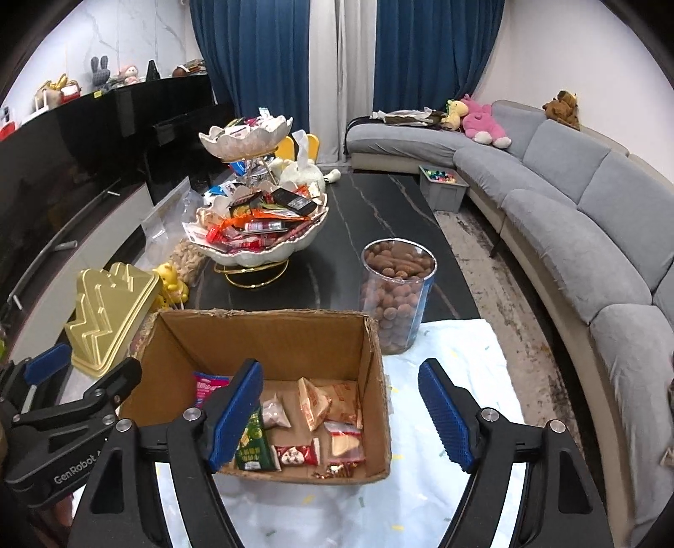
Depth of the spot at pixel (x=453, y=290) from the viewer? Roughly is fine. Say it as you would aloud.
Forty-eight centimetres.

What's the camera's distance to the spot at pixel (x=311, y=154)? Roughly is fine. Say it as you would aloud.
One hundred six centimetres.

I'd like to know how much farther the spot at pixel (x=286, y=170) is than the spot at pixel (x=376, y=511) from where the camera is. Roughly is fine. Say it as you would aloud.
Forty-eight centimetres.

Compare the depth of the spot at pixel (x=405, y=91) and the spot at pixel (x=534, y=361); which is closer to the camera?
The spot at pixel (x=534, y=361).

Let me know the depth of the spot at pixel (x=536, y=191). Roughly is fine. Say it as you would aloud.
Ninety-two centimetres.

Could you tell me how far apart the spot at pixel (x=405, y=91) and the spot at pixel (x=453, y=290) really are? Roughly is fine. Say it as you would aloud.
Two hundred thirty-two centimetres.

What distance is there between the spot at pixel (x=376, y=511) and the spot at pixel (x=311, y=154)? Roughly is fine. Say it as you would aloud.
One hundred twenty-three centimetres.

